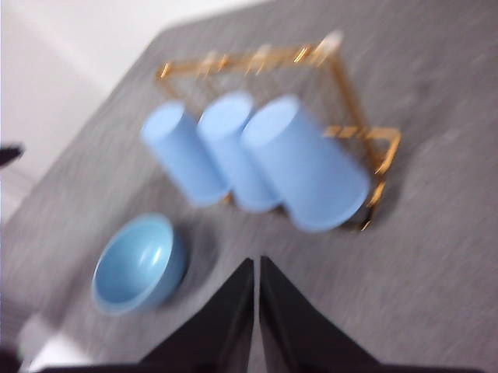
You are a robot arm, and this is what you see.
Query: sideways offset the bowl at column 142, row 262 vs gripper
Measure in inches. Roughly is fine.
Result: Something like 6in left.
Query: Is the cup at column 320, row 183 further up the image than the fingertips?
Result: Yes.
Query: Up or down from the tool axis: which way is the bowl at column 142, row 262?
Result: Go down.
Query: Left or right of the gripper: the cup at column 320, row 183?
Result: Right, I think.
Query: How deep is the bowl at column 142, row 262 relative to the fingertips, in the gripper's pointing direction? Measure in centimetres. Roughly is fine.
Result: About 30cm, forward only.
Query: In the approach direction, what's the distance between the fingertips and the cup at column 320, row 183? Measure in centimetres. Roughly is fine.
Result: About 16cm along the axis.
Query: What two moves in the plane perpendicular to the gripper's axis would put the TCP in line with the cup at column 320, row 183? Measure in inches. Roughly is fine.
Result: Move the gripper 2in right and 1in down.
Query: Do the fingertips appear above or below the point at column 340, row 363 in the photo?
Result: The fingertips appear above the point at column 340, row 363 in the photo.
